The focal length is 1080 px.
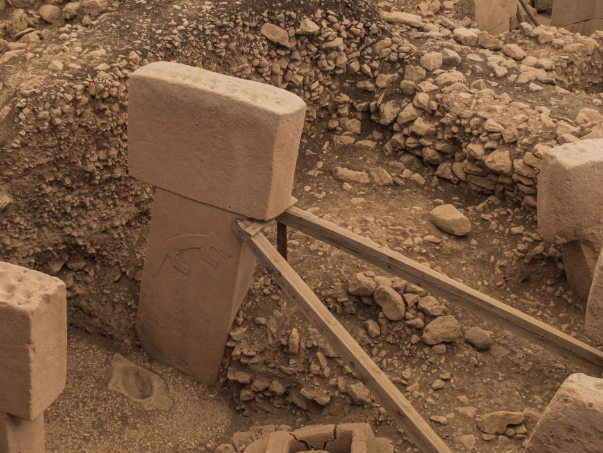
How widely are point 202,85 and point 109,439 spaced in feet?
6.74

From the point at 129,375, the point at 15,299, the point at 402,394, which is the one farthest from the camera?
the point at 129,375

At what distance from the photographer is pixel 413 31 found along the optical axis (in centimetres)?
778

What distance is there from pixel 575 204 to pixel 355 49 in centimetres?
223

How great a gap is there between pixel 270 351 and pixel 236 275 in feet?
1.74

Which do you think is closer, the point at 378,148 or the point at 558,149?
the point at 558,149

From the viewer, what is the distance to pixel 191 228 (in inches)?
230

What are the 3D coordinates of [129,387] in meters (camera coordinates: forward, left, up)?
(6.28, 1.01, -0.95)

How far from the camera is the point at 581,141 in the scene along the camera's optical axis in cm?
593

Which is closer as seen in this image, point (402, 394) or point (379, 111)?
point (402, 394)

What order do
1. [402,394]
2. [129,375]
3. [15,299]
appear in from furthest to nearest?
[129,375], [402,394], [15,299]

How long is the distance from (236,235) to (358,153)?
1.76m

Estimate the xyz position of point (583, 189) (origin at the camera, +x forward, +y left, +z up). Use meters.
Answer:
(5.72, -1.47, 0.19)

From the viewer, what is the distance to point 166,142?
5.63 metres

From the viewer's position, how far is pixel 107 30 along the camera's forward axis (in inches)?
271

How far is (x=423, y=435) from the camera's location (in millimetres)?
5065

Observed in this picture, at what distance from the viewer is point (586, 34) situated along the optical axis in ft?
34.8

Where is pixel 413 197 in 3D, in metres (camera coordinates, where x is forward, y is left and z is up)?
(6.94, -0.71, 0.18)

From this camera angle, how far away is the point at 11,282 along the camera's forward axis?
4.04 metres

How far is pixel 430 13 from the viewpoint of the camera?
948cm

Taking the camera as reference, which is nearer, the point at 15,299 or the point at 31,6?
the point at 15,299

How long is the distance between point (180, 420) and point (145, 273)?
87 cm

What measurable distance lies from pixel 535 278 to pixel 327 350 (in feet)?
4.22
